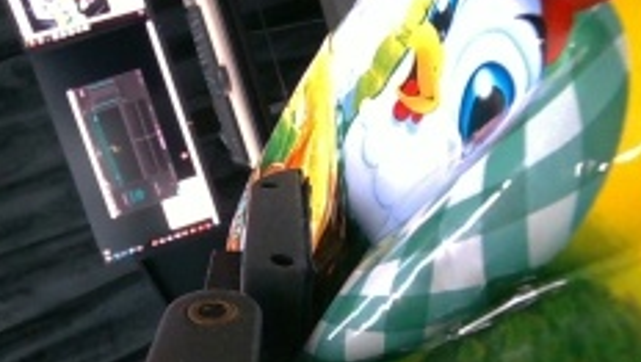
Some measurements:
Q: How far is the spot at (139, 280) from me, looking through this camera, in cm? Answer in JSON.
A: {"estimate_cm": 203.7}
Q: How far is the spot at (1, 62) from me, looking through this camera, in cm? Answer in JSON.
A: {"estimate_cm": 192.3}
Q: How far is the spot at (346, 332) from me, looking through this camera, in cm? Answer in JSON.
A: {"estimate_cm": 7.1}
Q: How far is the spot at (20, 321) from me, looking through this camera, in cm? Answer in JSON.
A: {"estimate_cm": 200.6}
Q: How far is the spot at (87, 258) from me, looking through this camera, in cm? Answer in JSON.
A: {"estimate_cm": 201.0}
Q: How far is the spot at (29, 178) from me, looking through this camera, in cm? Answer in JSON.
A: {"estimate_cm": 196.3}
